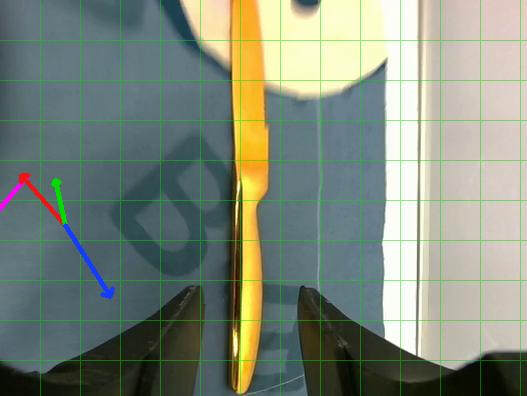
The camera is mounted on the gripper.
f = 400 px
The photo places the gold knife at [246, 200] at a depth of 0.189 meters.
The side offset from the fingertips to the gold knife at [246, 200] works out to 0.002 meters left.
